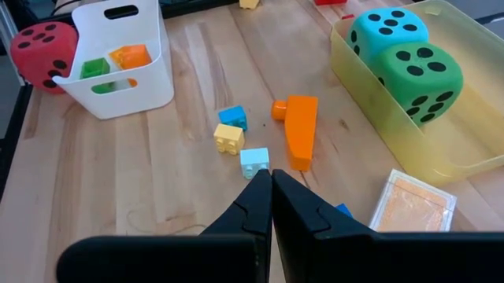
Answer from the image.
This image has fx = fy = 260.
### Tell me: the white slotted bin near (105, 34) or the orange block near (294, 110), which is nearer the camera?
The orange block, by the look of it.

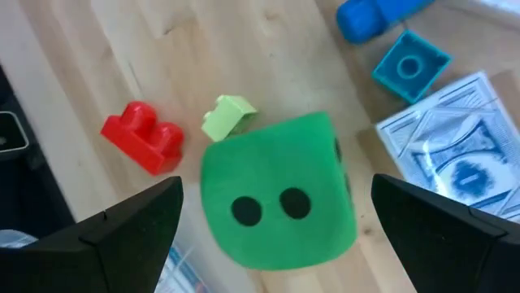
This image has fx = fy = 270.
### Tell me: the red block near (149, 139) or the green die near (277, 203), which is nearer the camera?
The green die, by the look of it.

